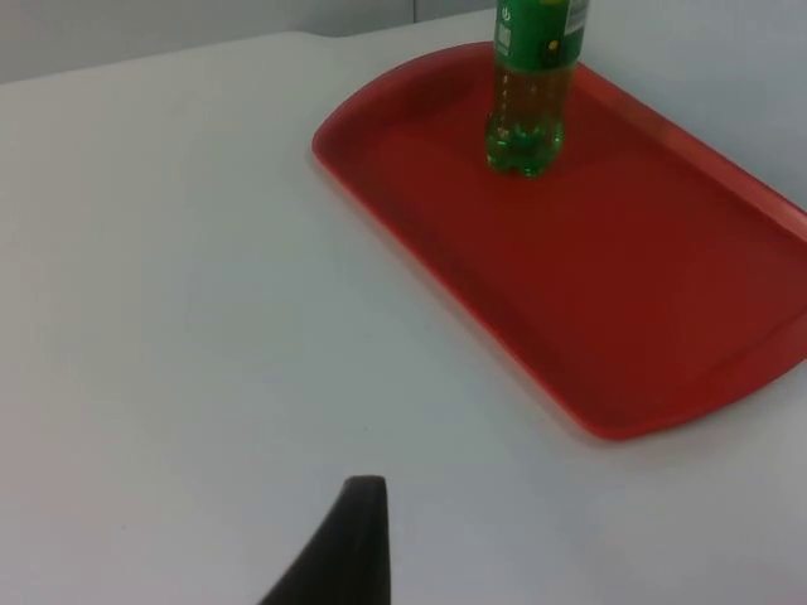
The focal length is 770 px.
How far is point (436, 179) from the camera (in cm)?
60.1
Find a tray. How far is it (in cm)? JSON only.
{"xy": [637, 274], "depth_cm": 53.8}
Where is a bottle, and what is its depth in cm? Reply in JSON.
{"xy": [539, 32], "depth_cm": 50.6}
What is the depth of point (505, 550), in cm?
40.8
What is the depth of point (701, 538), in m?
0.414
